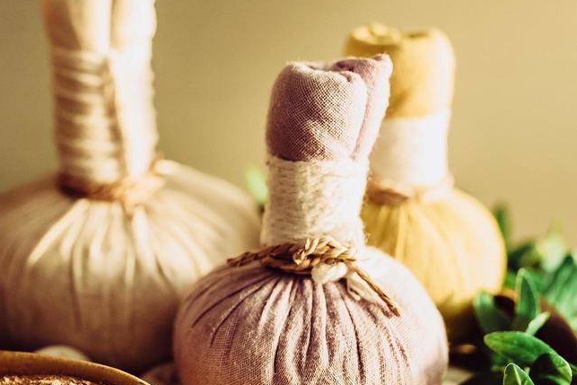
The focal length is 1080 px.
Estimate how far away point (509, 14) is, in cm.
63.1
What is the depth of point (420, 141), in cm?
48.6
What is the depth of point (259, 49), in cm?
65.0
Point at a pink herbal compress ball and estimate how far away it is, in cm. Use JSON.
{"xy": [314, 285], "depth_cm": 41.8}
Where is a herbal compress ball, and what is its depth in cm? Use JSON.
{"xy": [106, 189], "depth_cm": 50.6}
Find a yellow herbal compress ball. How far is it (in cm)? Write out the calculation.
Pixel: (426, 179)
Edges: (389, 27), (460, 335)
Span in pixels = √((460 - 389)² + (335 - 27)²) = 316 px
Physical span ≈ 14.4 cm
Distance = focal length × physical span / span in pixels = 1080 × 14.4 / 316 = 49.2 cm
